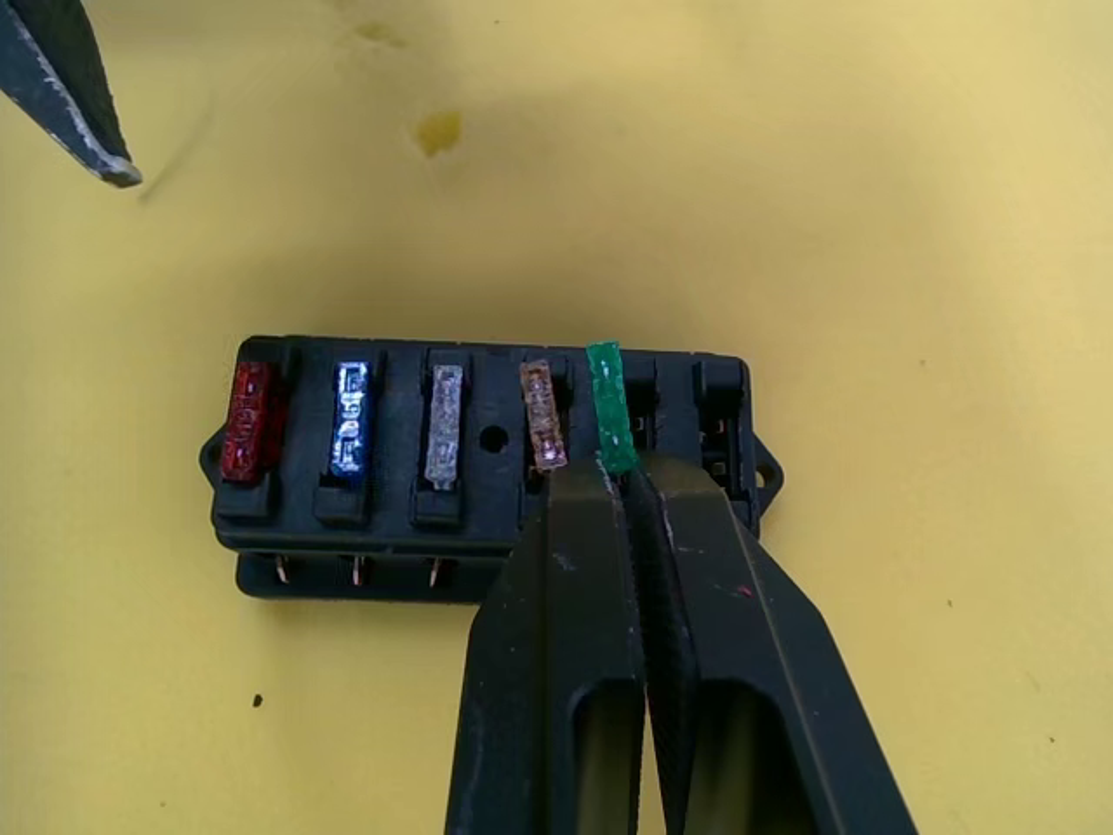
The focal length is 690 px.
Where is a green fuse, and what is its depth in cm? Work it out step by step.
Position in the image: (606, 404)
Edges: (601, 343), (621, 474)
Span in pixels = √((621 - 601)² + (474 - 343)²) = 133 px
Actual span ≈ 2.0 cm
Distance from the camera = focal length × actual span / span in pixels = 690 × 2.0 / 133 = 10.4 cm
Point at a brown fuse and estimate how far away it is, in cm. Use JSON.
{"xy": [541, 414], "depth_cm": 11.1}
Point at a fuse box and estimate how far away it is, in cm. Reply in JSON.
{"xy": [489, 458], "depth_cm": 11.6}
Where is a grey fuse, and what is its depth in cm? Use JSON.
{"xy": [442, 423], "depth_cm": 11.5}
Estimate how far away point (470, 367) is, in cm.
11.9
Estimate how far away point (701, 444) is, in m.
0.122
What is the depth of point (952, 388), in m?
0.147
